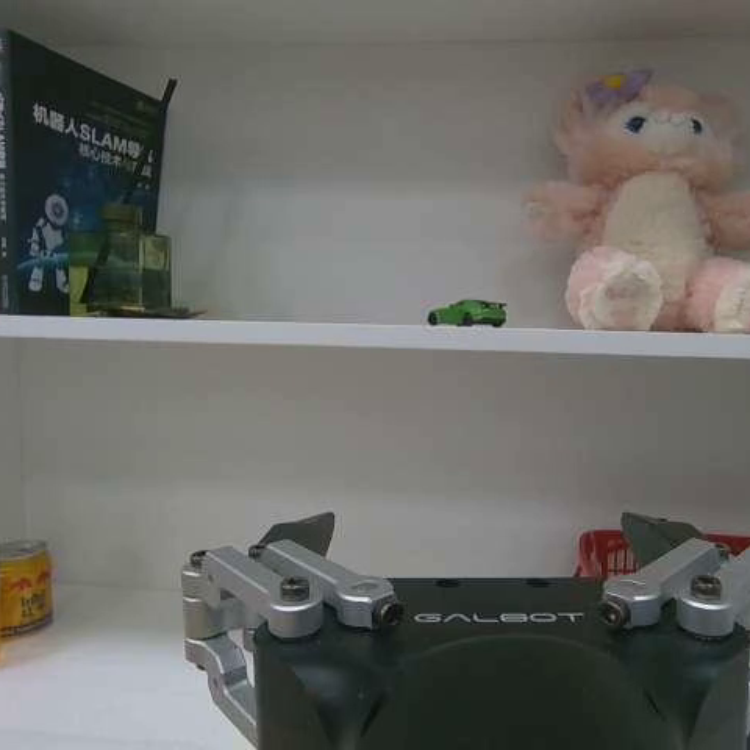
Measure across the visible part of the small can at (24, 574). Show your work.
Physical span ≈ 9.6 cm
Edges: (23, 540), (27, 631)
Span in pixels = sqrt((27 - 23)^2 + (631 - 540)^2) = 91 px
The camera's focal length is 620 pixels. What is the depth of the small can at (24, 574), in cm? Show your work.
Depth = focal length * physical span / span in pixels = 620 * 9.6 / 91 = 65.4 cm
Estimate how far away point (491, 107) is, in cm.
69.2
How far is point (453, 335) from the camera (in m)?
0.482
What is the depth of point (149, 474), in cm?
77.5
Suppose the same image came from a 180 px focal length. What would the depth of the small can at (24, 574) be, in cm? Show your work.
Depth = focal length * physical span / span in pixels = 180 * 9.6 / 91 = 19.0 cm
